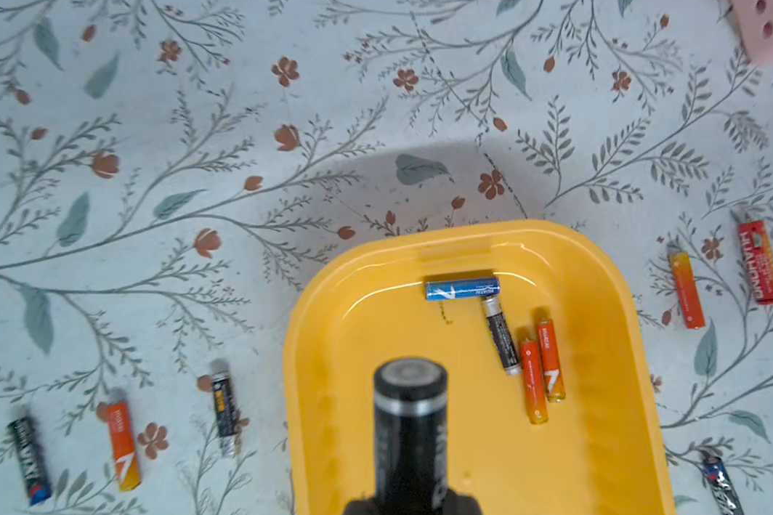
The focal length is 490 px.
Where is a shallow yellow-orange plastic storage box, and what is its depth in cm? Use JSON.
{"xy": [569, 480], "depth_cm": 27.5}
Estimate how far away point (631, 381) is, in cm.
23.0
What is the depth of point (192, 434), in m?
0.27
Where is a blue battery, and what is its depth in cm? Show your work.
Location: (449, 290)
Edge pixels: (426, 291), (499, 286)
Size in the image = sqrt((499 - 426)^2 + (291 - 286)^2) = 73 px
True size: about 4.2 cm
Depth = focal length * true size / size in the image = 490 * 4.2 / 73 = 28.2 cm
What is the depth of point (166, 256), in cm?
28.1
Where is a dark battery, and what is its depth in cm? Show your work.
Location: (410, 380)
Edge pixels: (375, 498), (444, 498)
Size in the image = 444 - 375 = 69 px
True size: about 1.1 cm
Depth = focal length * true size / size in the image = 490 * 1.1 / 69 = 7.8 cm
